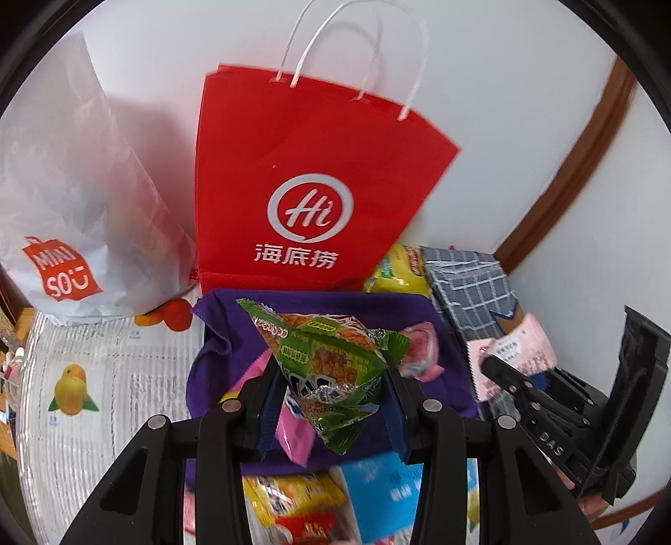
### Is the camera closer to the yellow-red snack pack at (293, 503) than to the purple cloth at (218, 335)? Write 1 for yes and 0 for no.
1

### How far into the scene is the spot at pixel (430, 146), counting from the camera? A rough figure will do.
About 0.19 m.

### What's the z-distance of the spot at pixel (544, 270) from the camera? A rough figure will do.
0.49 m or so.

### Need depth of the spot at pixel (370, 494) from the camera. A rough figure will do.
Depth: 0.17 m.

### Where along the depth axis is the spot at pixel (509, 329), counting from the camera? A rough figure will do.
0.44 m or so.

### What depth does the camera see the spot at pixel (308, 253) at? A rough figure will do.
It's 0.29 m away.

